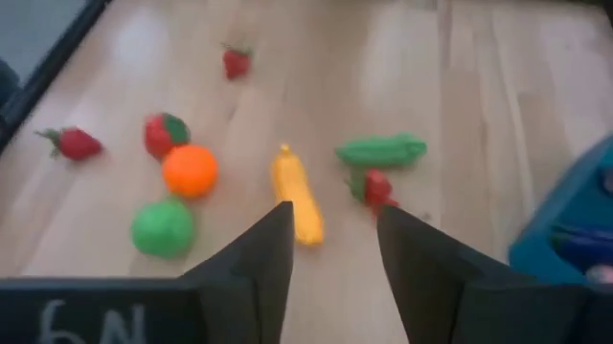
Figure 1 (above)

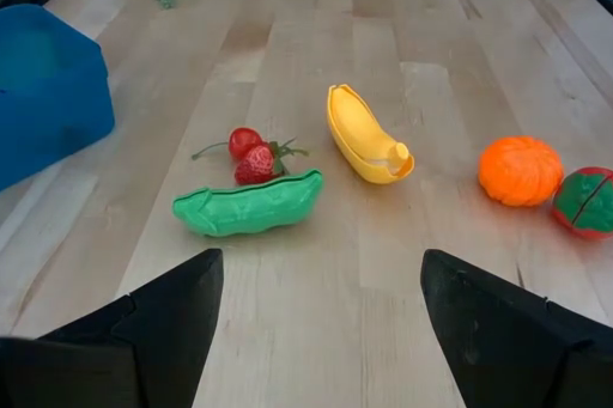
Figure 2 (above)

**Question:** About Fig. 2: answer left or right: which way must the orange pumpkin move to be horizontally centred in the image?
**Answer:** Left

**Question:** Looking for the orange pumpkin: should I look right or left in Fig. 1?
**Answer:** Left

